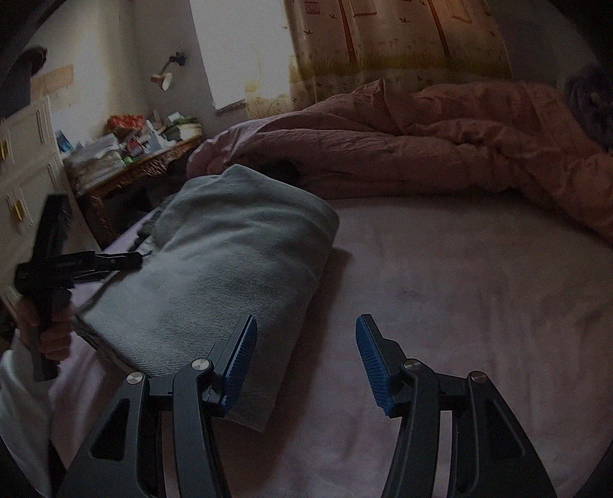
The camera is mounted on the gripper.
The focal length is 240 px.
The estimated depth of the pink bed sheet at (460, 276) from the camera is twenty centimetres.
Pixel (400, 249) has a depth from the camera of twenty-six centimetres.
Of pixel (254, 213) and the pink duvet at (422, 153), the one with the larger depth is the pink duvet at (422, 153).
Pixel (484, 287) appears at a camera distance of eighteen centimetres.
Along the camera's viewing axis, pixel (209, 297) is sixteen centimetres out.
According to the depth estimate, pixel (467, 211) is thirty centimetres from the camera.
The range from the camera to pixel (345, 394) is fourteen centimetres.
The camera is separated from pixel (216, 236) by twenty-one centimetres.
